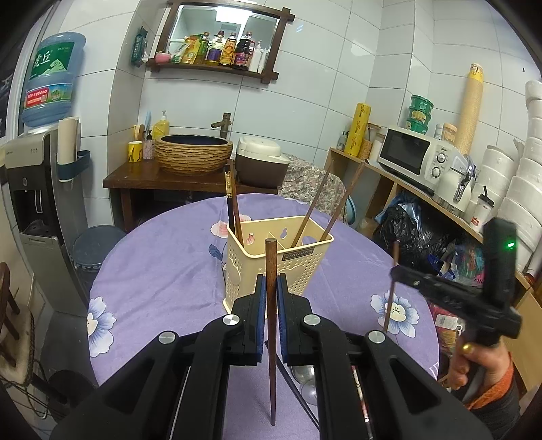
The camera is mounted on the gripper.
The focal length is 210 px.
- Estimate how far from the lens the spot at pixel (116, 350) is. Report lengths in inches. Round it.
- About 8 in.
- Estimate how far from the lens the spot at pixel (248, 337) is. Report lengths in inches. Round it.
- About 3 in.
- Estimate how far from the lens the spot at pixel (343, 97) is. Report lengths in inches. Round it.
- About 46 in.
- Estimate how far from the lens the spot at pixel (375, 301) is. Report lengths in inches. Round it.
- About 16 in.
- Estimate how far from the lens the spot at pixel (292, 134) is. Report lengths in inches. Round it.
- About 49 in.
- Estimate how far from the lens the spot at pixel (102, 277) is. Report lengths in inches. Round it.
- About 11 in.
